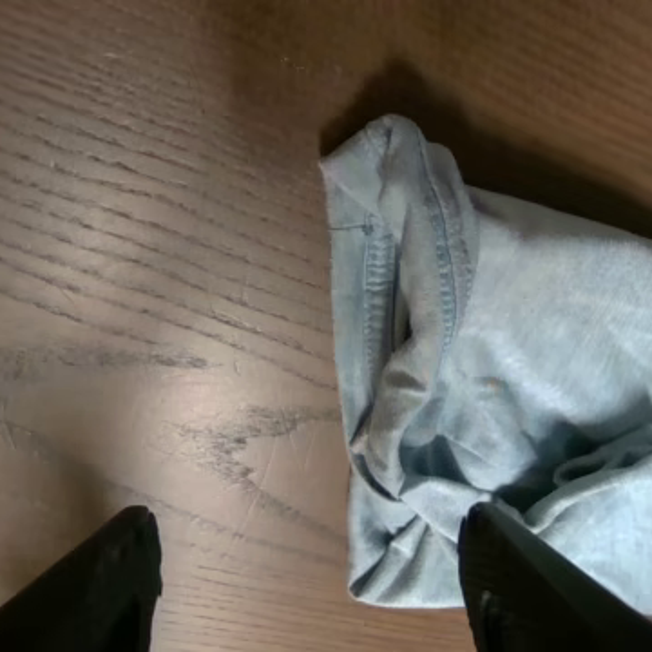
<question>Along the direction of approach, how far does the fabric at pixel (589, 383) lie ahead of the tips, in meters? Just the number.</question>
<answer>0.106</answer>
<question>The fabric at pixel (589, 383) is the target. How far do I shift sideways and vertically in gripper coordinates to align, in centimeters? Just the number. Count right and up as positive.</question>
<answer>(9.9, -3.7)</answer>
